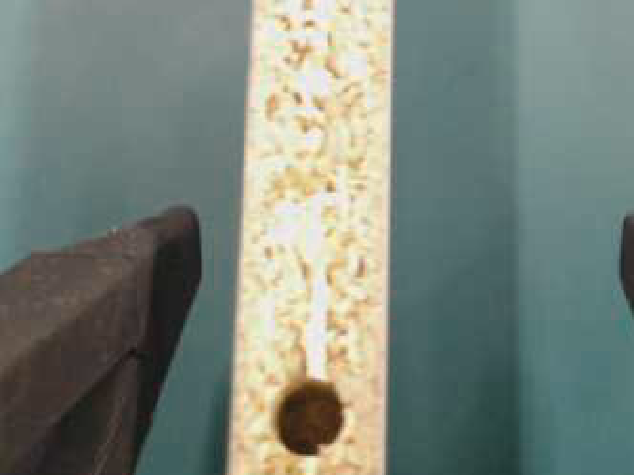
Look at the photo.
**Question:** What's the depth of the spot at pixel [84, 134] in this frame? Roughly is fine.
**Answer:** Somewhere near 19 cm.

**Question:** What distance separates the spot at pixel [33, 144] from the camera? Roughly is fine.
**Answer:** 19 cm from the camera.

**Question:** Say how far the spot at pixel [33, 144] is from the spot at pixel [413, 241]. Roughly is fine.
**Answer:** Looks like 6 cm.

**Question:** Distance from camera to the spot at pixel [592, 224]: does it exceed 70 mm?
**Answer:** yes

